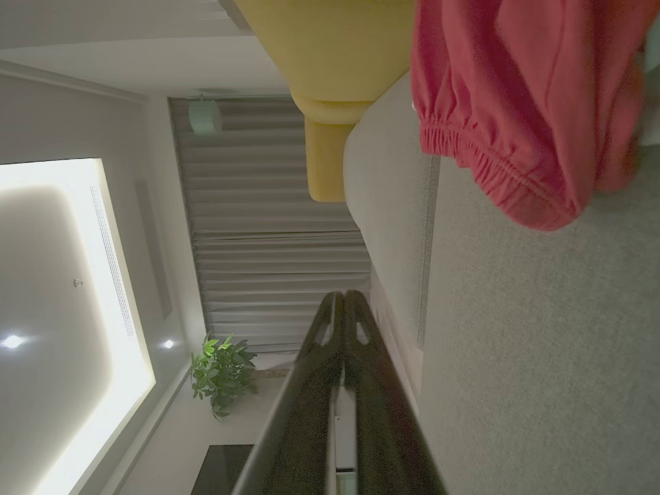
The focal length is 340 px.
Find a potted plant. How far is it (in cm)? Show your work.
Position in the image: (222, 375)
Endpoints: (194, 393), (248, 351)
Size in pixels = sqrt((248 - 194)^2 + (393 - 351)^2) = 68 px
Real size ≈ 72.5 cm
Distance = focal length * real size / size in pixels = 340 * 72.5 / 68 = 362.5 cm
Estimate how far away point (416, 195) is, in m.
0.583
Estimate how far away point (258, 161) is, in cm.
354.5
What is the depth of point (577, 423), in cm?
16.3
